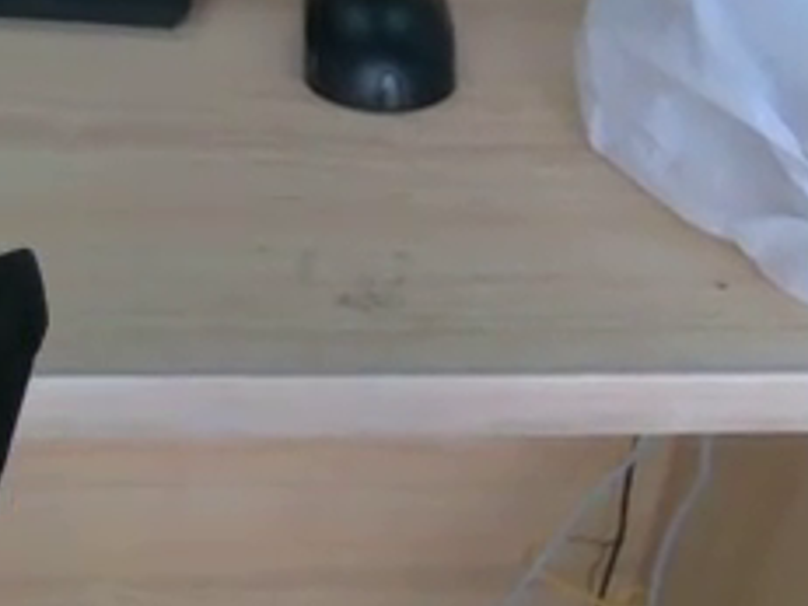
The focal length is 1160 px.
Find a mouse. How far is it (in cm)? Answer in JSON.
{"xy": [379, 8], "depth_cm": 37.9}
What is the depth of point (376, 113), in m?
0.374
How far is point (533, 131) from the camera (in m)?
0.372
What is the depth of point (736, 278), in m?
0.310
